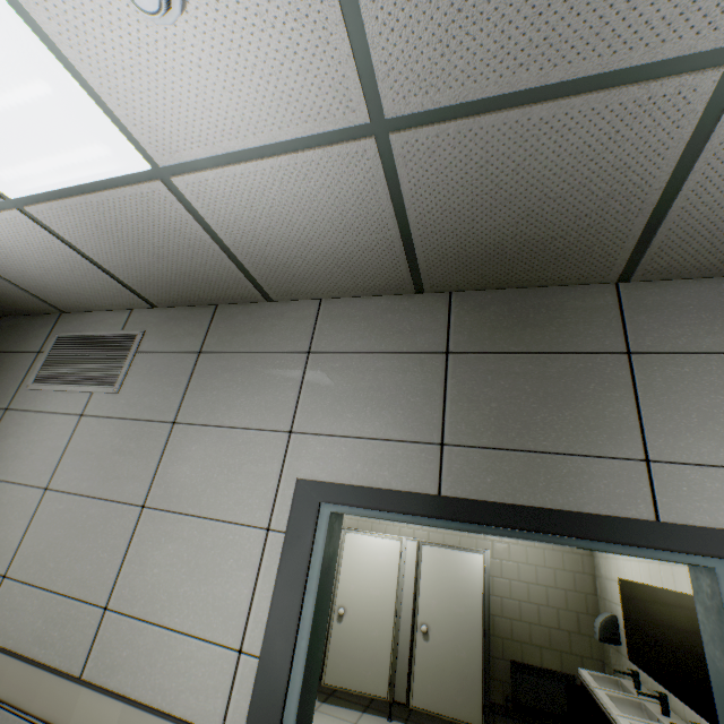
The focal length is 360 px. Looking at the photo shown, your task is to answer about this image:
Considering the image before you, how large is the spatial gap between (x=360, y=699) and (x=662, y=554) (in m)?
5.08

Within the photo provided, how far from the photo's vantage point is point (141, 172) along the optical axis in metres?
1.62

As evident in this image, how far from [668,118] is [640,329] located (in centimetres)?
90

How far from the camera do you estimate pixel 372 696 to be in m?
4.37

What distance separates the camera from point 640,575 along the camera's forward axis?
373cm

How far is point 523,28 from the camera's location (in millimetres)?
978

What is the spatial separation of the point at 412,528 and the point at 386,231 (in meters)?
5.70

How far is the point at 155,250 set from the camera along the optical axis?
6.88 feet

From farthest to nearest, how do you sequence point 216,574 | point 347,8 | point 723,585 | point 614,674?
point 614,674 > point 216,574 > point 723,585 > point 347,8

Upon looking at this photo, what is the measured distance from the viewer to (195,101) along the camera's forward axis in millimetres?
1280

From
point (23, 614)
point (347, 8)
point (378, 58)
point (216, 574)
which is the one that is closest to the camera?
point (347, 8)

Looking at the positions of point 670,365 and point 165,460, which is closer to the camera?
point 670,365

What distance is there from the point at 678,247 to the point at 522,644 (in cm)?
581

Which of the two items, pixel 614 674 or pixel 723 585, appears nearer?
pixel 723 585

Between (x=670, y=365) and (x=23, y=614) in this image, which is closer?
(x=670, y=365)

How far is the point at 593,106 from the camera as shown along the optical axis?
1.12 metres

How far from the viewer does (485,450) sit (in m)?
1.65

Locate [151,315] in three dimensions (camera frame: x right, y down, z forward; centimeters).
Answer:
(-161, -36, 276)

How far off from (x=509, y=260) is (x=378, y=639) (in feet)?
16.2

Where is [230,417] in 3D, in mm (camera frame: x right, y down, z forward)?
(-778, 331, 2137)

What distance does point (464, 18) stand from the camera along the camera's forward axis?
976 mm

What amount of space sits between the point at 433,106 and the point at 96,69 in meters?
1.15

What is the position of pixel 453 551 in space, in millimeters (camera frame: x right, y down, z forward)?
(1214, 2525, 4824)
